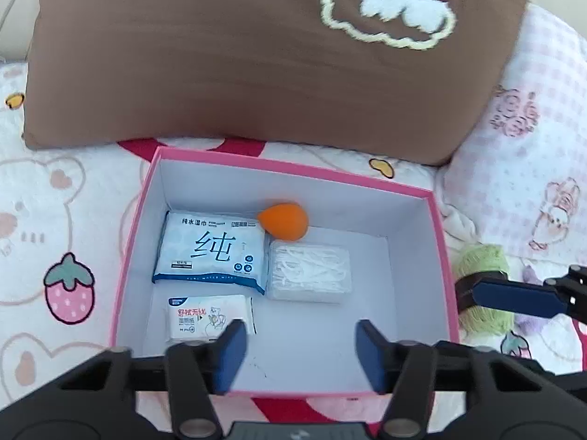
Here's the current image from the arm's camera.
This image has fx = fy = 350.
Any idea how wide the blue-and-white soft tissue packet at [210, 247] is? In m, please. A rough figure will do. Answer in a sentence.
The estimated width of the blue-and-white soft tissue packet at [210, 247] is 0.07 meters.
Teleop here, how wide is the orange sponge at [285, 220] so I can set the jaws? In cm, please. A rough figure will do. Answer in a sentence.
The estimated width of the orange sponge at [285, 220] is 5 centimeters.
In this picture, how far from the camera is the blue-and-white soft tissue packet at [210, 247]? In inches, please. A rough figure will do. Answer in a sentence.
The distance between the lens and the blue-and-white soft tissue packet at [210, 247] is 14 inches.
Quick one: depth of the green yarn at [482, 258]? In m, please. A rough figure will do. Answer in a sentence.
The distance between the lens and the green yarn at [482, 258] is 0.40 meters.
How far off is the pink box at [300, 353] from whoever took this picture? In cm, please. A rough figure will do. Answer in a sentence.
Looking through the camera, the pink box at [300, 353] is about 35 centimeters away.
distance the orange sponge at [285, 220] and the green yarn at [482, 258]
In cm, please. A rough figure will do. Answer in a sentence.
The direct distance between the orange sponge at [285, 220] and the green yarn at [482, 258] works out to 25 centimeters.
